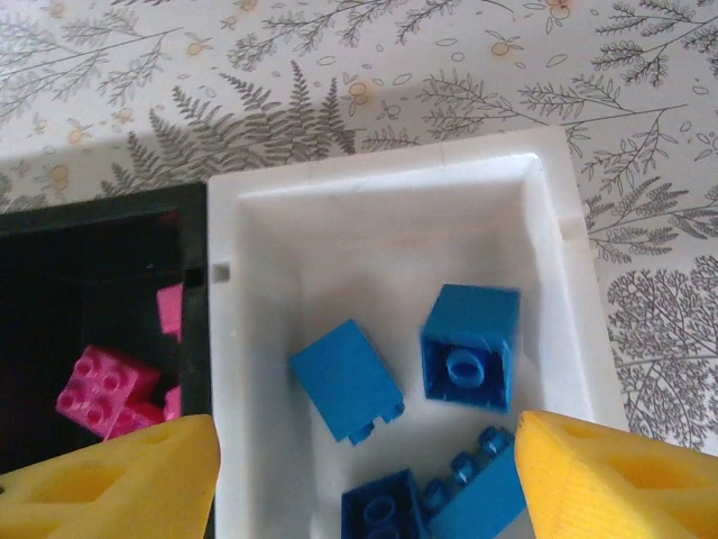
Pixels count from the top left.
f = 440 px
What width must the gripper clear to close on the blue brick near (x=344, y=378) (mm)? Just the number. 31
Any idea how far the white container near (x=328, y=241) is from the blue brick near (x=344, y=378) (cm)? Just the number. 6.0
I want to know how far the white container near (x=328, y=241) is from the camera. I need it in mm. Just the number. 195
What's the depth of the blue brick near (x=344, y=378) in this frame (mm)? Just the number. 174
